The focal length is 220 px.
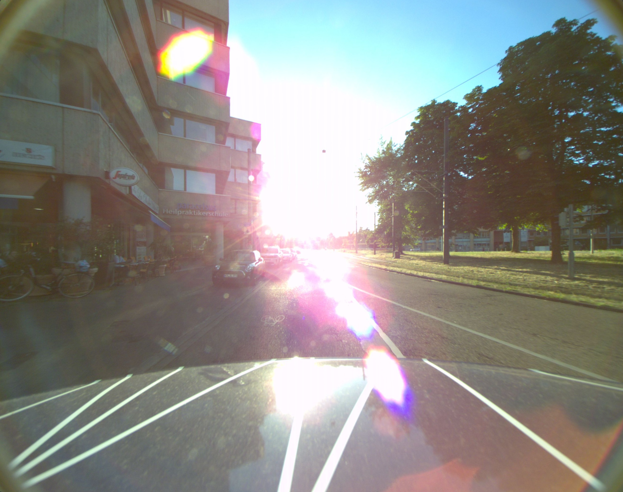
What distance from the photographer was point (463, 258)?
20.5m

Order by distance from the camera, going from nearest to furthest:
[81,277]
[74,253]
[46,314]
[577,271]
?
[46,314] → [81,277] → [74,253] → [577,271]

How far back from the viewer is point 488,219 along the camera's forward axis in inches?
633

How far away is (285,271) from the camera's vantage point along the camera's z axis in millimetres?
15570

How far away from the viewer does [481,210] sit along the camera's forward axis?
15577 millimetres

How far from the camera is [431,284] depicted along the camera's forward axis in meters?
9.87

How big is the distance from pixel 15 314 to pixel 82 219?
3.06 metres

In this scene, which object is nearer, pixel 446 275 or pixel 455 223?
pixel 446 275

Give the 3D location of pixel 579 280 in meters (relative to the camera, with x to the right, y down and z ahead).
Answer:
(11.01, 1.34, 9.03)

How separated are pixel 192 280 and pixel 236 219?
1713 centimetres

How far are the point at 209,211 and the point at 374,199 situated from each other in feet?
71.7

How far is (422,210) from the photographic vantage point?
20.5 m

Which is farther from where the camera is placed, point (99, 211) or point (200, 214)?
point (200, 214)

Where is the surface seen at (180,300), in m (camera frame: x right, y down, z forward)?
(-4.19, 1.65, 6.93)

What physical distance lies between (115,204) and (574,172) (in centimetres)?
2236

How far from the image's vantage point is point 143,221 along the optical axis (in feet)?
49.7

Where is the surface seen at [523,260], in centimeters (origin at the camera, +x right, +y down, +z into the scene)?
(1625, 89, 1683)

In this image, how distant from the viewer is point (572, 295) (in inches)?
289

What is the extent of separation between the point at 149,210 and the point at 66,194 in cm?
599

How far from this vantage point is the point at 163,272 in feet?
35.5

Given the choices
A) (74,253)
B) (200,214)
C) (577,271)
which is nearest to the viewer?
(74,253)

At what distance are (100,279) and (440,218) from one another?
78.2 feet

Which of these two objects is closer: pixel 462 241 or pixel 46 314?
pixel 46 314
